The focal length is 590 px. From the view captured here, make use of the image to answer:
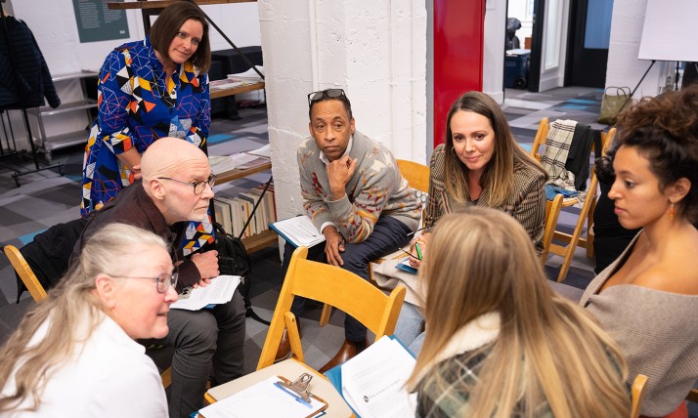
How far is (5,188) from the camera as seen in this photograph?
20.4 ft

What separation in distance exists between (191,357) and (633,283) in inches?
63.8

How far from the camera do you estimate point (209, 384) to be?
2740mm

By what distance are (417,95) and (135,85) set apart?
5.55 ft

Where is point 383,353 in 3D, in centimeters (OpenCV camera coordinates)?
(11, 46, 188)

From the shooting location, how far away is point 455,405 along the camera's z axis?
1.25 metres

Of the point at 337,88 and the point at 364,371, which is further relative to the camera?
the point at 337,88

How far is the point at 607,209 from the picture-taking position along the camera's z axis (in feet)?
9.43

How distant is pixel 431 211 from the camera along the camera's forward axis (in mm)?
2896

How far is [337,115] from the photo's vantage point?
2.90 meters

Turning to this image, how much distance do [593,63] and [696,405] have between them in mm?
8254

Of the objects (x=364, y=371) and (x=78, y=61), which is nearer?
(x=364, y=371)

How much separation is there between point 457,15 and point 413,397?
124 inches

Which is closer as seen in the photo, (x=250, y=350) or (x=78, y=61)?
(x=250, y=350)

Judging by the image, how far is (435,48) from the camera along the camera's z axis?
13.8ft

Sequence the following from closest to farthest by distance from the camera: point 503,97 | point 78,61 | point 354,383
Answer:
point 354,383 → point 78,61 → point 503,97

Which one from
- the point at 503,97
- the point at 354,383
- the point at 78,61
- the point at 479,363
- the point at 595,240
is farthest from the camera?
the point at 503,97

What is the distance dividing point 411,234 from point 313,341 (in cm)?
80

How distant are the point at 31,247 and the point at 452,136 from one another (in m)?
1.86

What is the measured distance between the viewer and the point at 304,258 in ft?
7.43

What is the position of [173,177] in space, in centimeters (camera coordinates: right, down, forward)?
(-67, -12, 227)

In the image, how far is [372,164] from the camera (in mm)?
2986

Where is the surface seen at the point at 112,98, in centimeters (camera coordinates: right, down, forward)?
(-118, -55, 296)
